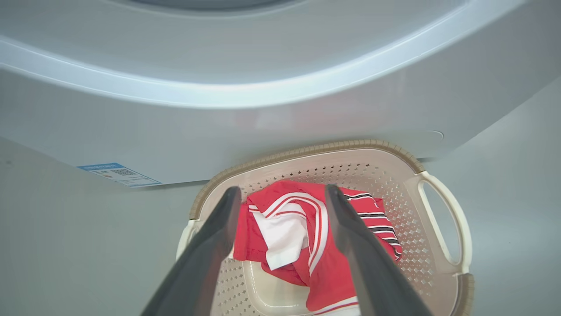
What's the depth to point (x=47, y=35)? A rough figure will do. 144 mm or so.
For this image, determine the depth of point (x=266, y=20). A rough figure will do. Maybe 154 mm.
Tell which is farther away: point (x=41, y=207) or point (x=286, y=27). I'd go with point (x=41, y=207).
